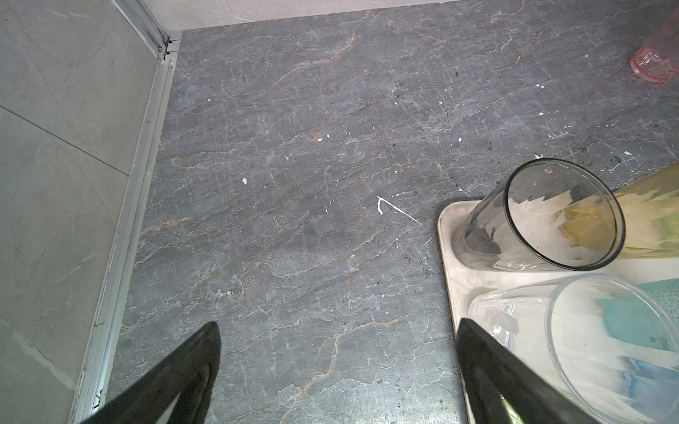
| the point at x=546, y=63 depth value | 40.3 centimeters |
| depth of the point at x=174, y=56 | 46.9 centimeters |
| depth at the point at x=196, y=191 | 35.9 centimeters |
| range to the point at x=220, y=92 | 42.0 centimeters |
